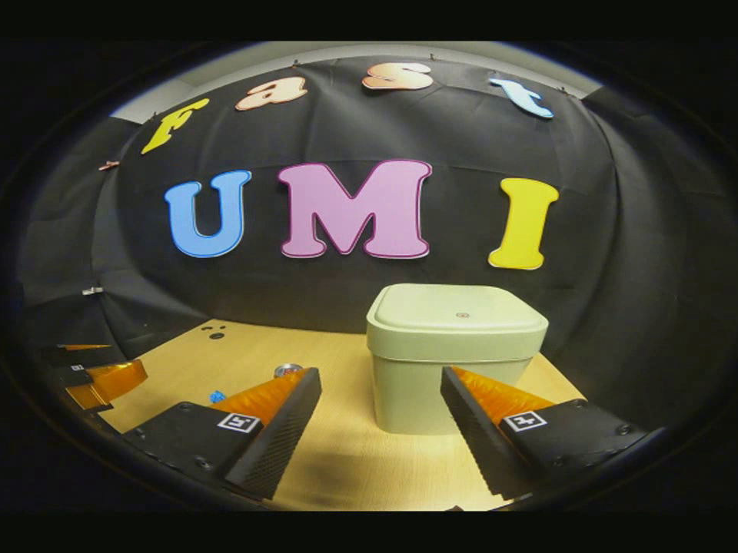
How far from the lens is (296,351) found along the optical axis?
2.054 ft

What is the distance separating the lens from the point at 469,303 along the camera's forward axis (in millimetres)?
276

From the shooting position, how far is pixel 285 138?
456 mm

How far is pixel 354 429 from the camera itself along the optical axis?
32.8 cm

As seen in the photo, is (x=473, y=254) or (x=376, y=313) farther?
(x=473, y=254)

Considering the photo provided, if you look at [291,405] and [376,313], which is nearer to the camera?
[291,405]

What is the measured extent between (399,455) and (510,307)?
12.23 inches

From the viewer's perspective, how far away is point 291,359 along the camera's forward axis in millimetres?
583

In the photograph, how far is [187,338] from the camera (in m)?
0.603

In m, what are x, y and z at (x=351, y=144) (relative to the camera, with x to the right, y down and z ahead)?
(-0.045, -0.357, 0.459)

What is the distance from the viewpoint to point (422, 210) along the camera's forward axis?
512mm

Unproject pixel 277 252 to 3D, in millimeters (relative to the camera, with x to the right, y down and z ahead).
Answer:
(-246, -78, 593)

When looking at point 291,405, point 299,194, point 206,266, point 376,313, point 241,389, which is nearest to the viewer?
point 291,405

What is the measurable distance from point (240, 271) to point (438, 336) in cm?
63.0

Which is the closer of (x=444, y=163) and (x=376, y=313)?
(x=376, y=313)

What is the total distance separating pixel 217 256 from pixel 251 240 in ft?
0.517

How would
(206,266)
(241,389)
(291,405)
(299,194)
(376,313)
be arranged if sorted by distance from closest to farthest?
(291,405), (376,313), (241,389), (299,194), (206,266)

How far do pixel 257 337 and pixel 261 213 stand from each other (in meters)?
0.447

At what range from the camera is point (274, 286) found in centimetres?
64.4

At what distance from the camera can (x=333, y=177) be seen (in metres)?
0.497

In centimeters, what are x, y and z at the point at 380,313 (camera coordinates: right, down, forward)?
(1.2, 4.4, 24.3)

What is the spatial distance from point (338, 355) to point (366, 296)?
0.208 metres

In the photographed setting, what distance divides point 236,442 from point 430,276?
1.878ft
